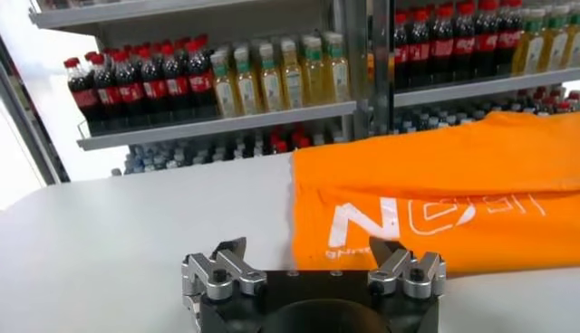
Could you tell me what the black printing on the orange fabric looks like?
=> The printing on the orange fabric is actually white rather than black, and it includes a large letter N.
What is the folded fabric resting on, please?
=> A smooth, pale tabletop
What's the distance to the T-shirt at (435, 191) from the camera position? (Unit: cm) Format: JSON
=> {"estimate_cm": 30.2}
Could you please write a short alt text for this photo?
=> A robot gripper faces a pale table with an orange cloth on it, in front of shelves of bottled drinks.
